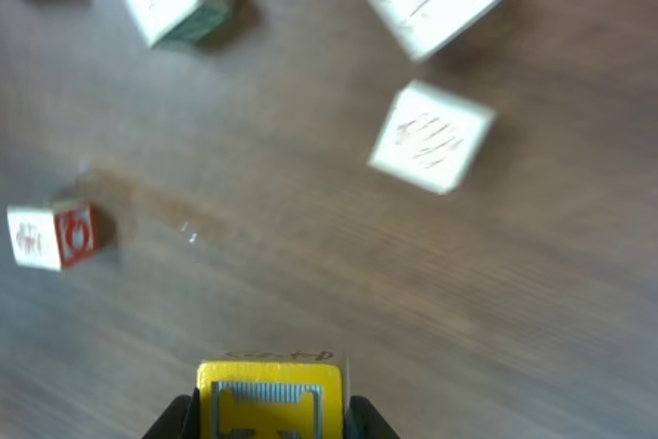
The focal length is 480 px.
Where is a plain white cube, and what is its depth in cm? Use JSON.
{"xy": [438, 124], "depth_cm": 16.9}
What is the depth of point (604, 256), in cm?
19.0
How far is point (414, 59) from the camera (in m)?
0.19
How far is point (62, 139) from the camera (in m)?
0.26
